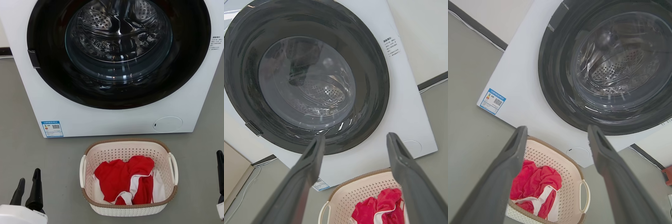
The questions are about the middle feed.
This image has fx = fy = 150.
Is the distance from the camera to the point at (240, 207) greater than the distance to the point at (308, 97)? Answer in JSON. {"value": true}
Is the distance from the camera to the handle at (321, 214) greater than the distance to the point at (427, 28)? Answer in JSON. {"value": false}
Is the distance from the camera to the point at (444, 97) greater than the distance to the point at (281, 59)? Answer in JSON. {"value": true}
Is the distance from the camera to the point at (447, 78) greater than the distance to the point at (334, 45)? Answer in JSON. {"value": true}
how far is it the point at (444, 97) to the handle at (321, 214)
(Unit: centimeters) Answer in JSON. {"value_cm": 88.9}
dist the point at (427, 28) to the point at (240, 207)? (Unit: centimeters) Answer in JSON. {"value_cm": 183.2}
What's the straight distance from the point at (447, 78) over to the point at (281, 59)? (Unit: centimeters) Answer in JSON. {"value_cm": 104.9}
